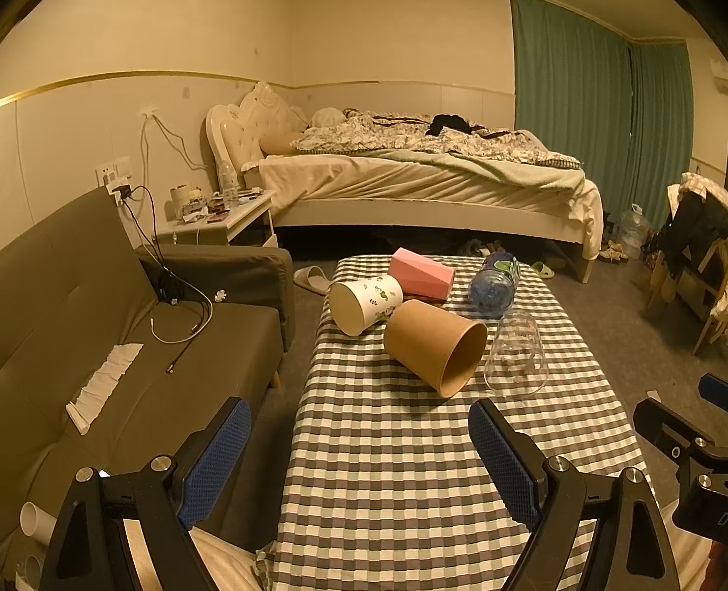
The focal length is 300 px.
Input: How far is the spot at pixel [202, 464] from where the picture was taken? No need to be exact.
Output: 7 centimeters.
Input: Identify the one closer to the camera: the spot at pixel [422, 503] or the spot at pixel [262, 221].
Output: The spot at pixel [422, 503].
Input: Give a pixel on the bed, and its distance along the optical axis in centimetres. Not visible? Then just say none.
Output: [420, 180], 137 centimeters
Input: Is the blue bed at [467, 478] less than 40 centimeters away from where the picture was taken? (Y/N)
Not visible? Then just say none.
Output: none
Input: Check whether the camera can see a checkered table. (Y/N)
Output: Y.
